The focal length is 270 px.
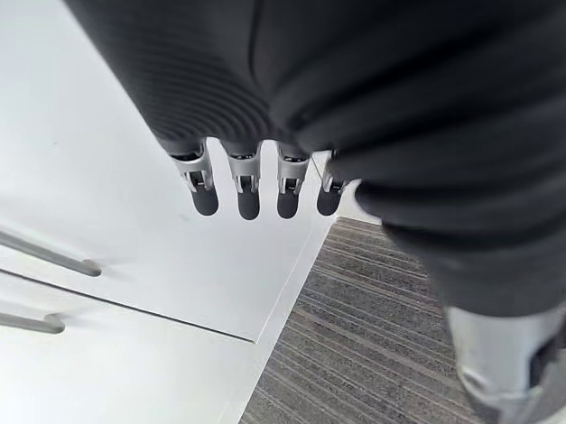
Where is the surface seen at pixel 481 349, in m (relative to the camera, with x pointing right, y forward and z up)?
(0.065, 0.085, -0.045)

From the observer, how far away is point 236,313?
56.7 centimetres

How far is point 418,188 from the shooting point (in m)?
0.060

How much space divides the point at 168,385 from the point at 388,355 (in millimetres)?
401

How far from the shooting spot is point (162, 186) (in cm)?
34.2

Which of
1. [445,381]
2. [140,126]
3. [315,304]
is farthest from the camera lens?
[315,304]

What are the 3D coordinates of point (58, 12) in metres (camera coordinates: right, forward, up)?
(-0.174, 0.218, 0.155)

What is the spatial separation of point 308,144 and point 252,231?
1.494 ft

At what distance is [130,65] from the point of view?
73 millimetres

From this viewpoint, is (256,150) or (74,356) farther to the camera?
(74,356)

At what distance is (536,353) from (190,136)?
0.486ft

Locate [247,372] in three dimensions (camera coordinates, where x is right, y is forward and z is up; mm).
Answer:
(-77, 597, -355)

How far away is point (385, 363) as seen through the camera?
0.503 m

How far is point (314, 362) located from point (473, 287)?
0.559 m

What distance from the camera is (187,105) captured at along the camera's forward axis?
0.082 meters

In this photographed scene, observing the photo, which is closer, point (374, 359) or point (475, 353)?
point (475, 353)

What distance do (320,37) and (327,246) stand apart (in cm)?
63.3

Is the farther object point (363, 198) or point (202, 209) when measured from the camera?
point (202, 209)

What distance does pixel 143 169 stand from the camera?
31.5cm

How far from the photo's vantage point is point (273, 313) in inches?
25.17

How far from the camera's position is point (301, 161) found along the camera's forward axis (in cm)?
17.2

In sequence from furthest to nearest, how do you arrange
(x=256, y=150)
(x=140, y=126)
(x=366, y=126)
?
1. (x=140, y=126)
2. (x=256, y=150)
3. (x=366, y=126)

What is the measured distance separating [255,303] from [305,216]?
240 mm
